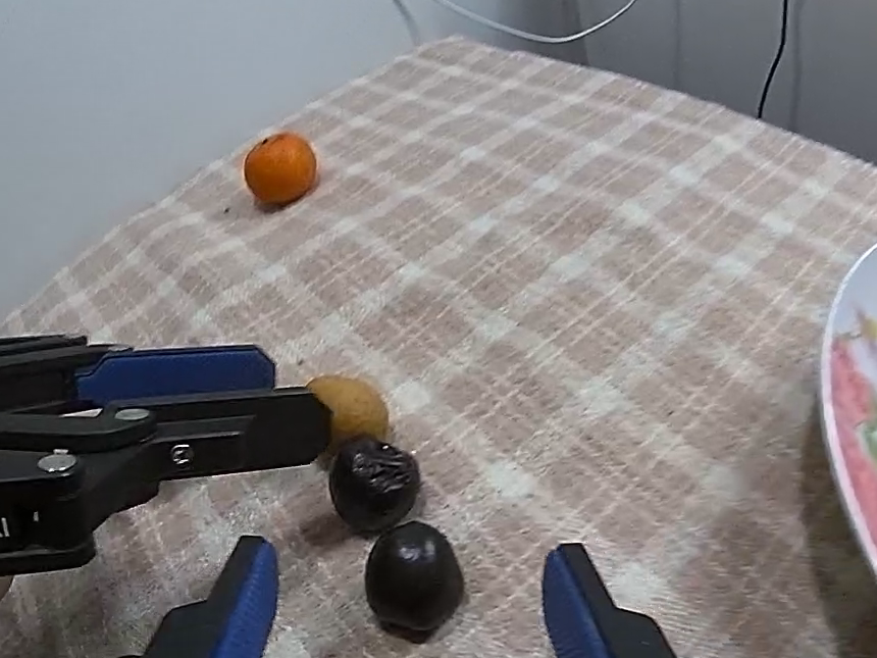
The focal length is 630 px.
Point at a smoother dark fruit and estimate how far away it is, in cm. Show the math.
Pixel: (413, 575)
Edges: (367, 601), (458, 563)
Span in the image = sqrt((458 - 367)^2 + (601 - 563)^2) = 99 px
True span: about 2.4 cm
Depth = focal length * true span / span in the image = 630 * 2.4 / 99 = 15.3 cm
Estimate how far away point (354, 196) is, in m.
0.30
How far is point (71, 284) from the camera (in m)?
0.32
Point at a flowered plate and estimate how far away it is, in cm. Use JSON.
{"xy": [870, 466], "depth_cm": 11.9}
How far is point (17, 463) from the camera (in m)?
0.09
